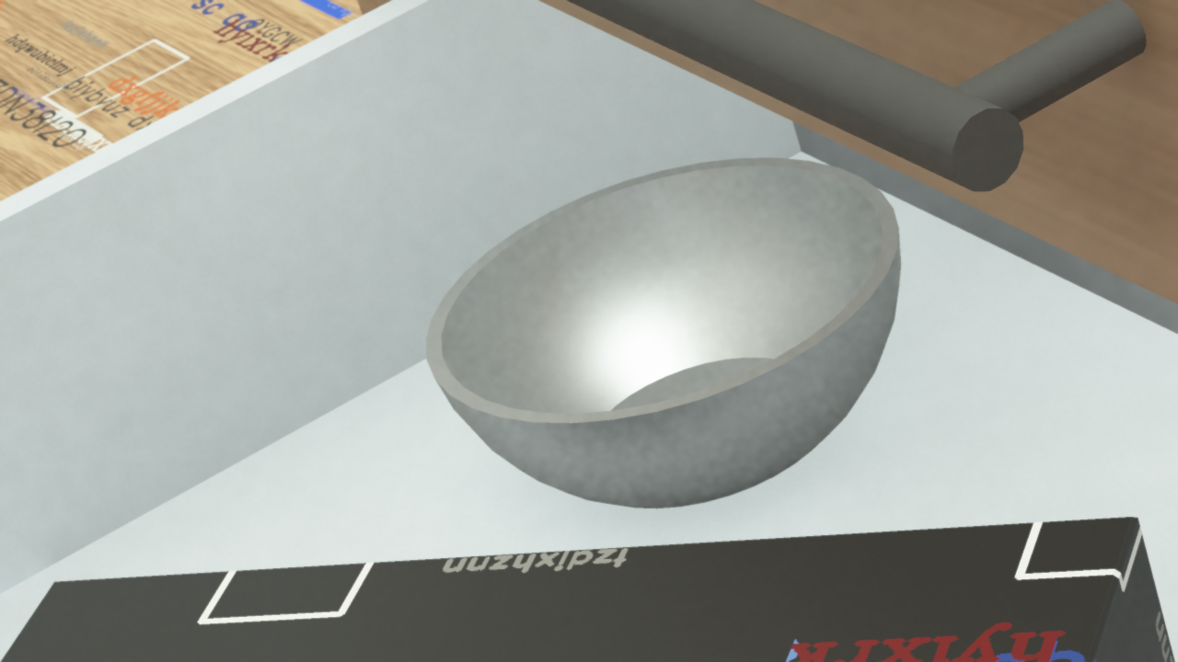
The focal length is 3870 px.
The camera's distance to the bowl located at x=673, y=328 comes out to 30 inches.
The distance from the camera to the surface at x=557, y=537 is 28 inches.
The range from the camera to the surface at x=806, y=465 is 28 inches.
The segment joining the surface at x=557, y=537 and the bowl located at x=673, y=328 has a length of 2 inches.
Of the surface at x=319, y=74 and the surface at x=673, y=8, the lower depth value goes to the surface at x=673, y=8.
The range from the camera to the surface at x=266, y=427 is 31 inches.
